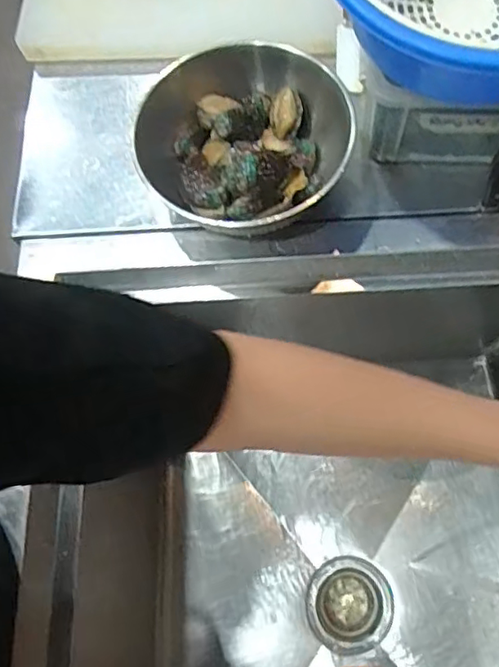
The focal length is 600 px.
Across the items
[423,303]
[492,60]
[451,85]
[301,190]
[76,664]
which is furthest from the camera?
[76,664]

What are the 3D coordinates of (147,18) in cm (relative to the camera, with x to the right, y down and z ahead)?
(-14.6, -45.2, 83.9)

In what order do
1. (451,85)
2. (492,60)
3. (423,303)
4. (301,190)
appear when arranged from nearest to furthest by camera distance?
(492,60)
(451,85)
(301,190)
(423,303)

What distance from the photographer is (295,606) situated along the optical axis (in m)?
0.821

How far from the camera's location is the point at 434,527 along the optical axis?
2.720 ft

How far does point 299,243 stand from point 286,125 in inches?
5.18

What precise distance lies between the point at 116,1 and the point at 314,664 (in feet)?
3.017

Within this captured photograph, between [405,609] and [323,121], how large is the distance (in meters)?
0.627

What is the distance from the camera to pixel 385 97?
0.553 m

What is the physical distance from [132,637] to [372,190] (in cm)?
63.7

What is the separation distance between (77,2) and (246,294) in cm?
56.4

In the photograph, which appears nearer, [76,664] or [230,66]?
[230,66]

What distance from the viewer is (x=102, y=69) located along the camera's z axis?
74.3 cm

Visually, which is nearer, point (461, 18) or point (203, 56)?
point (461, 18)

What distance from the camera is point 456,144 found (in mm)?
615

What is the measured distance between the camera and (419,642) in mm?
783

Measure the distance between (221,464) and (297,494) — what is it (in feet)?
0.378

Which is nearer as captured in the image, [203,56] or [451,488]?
[203,56]

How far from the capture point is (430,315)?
2.363 ft

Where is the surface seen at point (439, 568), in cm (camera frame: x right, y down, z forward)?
(25.8, 31.5, 80.9)

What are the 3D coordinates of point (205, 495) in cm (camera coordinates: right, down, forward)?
(-6.0, 22.5, 86.0)

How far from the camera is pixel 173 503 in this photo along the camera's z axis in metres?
0.837

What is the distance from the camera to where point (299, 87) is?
61.6cm
